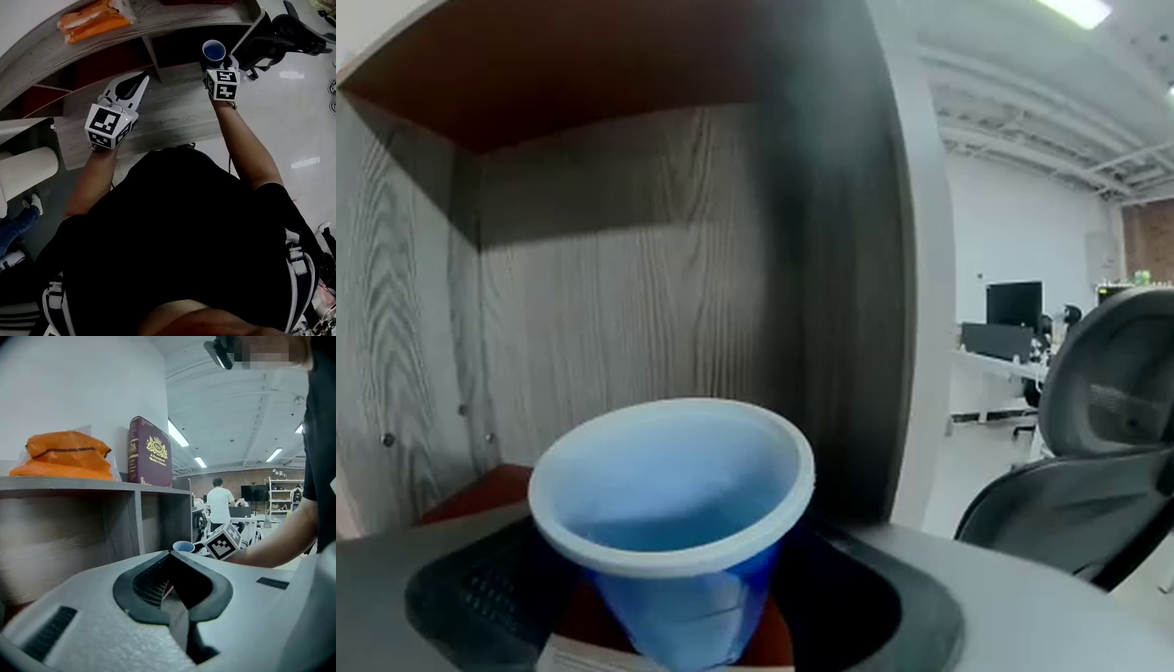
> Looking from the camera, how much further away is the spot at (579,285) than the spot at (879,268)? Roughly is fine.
roughly 10 centimeters
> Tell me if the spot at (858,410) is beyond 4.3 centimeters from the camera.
yes
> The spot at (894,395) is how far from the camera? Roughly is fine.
roughly 8 centimeters
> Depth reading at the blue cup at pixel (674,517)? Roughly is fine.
roughly 9 centimeters
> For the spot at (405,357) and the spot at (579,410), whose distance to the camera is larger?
the spot at (579,410)
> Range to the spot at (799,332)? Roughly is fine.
roughly 20 centimeters
